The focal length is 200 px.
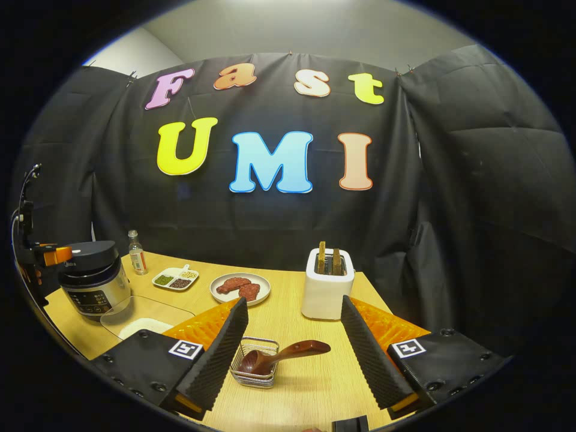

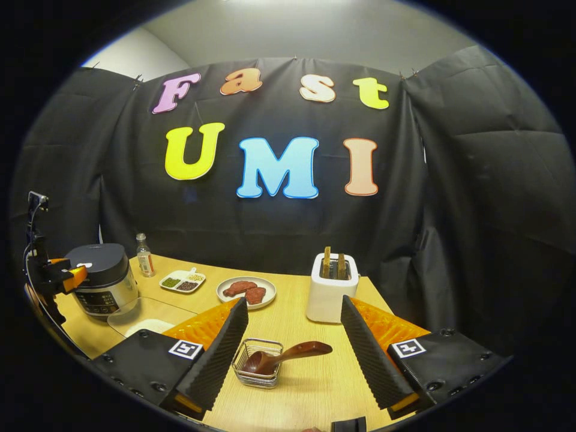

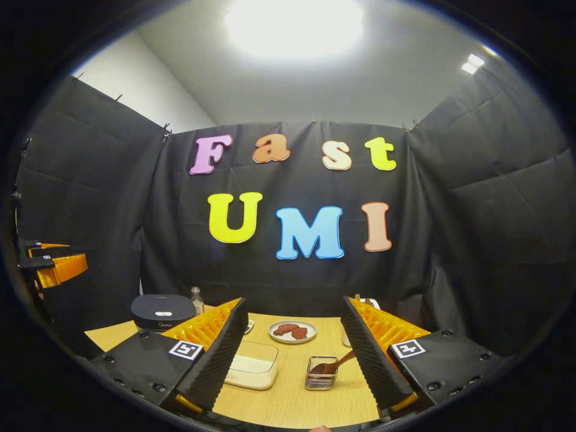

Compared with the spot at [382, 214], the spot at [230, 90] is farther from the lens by 47.4 inches.
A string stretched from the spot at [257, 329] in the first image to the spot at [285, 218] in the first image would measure 21.1 inches.
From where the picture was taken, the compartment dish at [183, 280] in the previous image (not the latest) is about 24.7 inches away.
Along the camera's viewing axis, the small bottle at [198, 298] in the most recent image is 28.7 inches out.
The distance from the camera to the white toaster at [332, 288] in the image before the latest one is 15.7 inches.
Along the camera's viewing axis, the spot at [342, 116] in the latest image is 99.9 inches out.
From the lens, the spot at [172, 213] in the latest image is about 42.4 inches away.
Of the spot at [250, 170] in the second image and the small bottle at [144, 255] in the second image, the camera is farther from the spot at [250, 170] in the second image.
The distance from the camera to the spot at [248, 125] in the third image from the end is 30.7 inches.
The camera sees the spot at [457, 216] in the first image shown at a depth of 20.8 inches.
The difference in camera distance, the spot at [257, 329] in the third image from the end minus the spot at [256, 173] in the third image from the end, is -16.0 inches.
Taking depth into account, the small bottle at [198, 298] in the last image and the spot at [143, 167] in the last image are 44.0 inches apart.
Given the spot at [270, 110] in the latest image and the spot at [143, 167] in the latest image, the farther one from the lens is the spot at [270, 110] in the latest image.
